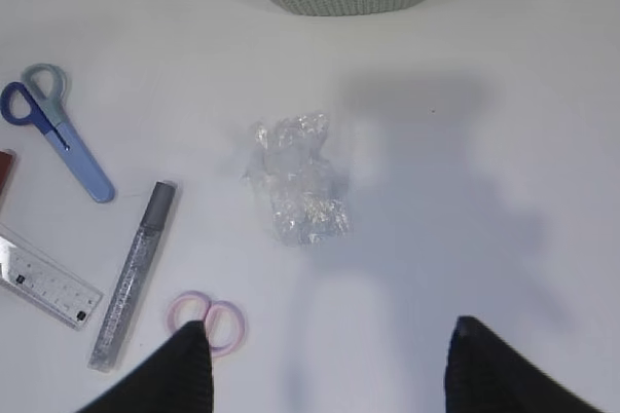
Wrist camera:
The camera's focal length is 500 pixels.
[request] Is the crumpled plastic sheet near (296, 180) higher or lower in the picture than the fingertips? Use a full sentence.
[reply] The crumpled plastic sheet near (296, 180) is higher in the picture.
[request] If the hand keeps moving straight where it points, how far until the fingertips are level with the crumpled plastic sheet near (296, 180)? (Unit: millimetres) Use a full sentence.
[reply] The crumpled plastic sheet near (296, 180) lies ahead of the gripper tips, along the gripper axis, by 229 millimetres.
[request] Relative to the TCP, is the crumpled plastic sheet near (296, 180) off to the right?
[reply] no
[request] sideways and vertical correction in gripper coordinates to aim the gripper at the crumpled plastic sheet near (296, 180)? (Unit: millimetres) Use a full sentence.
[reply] It's 16 millimetres to the left and 41 millimetres down in the gripper's frame.
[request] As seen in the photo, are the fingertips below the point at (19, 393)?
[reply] No.
